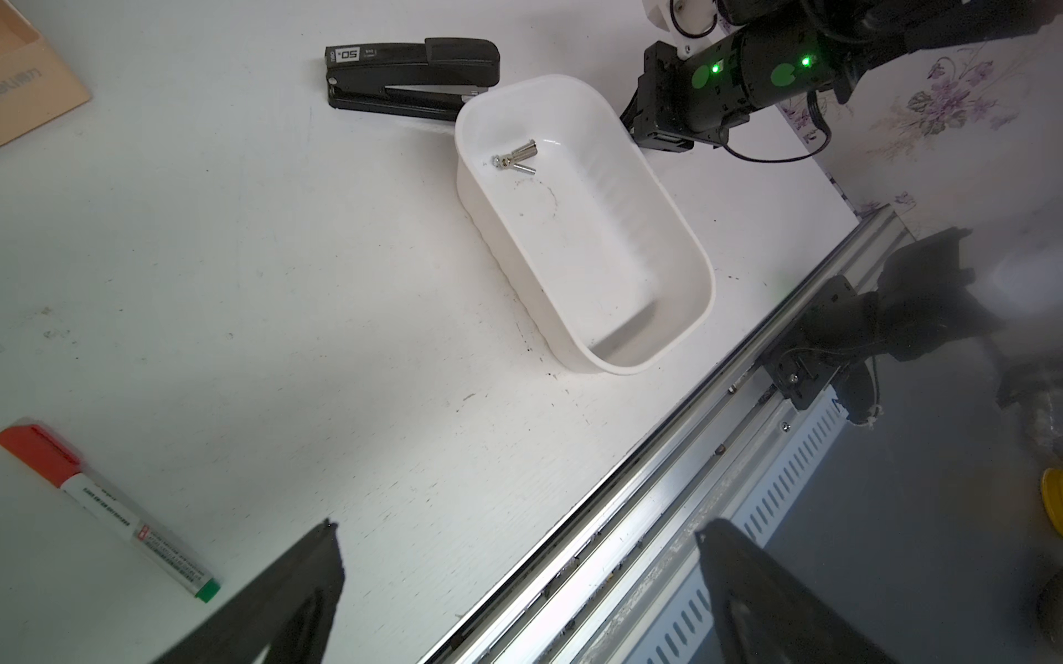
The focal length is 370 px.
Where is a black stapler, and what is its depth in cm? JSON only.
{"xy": [400, 79], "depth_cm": 32.1}
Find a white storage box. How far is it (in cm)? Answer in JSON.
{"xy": [599, 254], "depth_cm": 37.4}
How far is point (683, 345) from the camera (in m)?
0.382
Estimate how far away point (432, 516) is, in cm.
26.8
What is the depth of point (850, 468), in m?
0.407
